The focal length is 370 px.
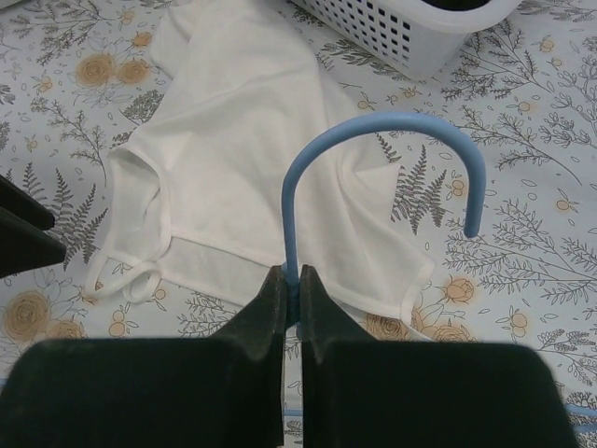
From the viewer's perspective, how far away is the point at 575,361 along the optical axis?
0.248 meters

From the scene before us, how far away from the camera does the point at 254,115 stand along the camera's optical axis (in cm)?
31.1

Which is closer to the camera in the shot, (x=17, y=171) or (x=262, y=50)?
(x=262, y=50)

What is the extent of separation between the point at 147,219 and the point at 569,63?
1.268 feet

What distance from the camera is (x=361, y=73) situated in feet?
1.087

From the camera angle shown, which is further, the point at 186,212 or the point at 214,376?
the point at 186,212

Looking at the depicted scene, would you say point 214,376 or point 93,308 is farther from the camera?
point 93,308

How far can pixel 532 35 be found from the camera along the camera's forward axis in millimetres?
326

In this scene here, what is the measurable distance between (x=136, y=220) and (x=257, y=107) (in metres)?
0.140

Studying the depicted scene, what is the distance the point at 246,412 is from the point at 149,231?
11.05 inches

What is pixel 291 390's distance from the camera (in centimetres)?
26.0

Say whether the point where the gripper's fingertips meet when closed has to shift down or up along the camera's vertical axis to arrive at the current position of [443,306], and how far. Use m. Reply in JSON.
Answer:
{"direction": "down", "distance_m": 0.038}

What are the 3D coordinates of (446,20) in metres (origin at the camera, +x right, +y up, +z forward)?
(0.086, 0.121, 0.212)

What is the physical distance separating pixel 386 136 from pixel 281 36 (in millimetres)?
127

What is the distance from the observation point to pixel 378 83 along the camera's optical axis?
32.6 centimetres

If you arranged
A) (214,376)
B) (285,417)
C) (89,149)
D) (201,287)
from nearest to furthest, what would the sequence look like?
(214,376), (285,417), (201,287), (89,149)

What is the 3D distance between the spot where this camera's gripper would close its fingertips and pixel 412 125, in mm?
82

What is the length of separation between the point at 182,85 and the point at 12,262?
21.2 centimetres

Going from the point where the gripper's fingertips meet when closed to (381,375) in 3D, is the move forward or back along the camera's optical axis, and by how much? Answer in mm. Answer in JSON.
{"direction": "back", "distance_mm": 117}

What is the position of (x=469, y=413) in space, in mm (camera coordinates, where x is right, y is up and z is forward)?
(14, -15, 30)

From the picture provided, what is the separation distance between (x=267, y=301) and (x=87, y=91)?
35.6cm

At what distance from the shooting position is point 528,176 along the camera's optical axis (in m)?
0.288

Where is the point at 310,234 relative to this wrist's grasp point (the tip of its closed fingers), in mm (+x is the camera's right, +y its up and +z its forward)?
(10, 14, 125)

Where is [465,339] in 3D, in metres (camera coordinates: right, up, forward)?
(0.119, -0.079, 0.258)

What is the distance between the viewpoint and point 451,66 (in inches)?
12.76

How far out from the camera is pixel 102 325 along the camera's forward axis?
0.937ft

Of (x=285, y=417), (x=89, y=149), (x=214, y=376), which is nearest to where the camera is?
(x=214, y=376)
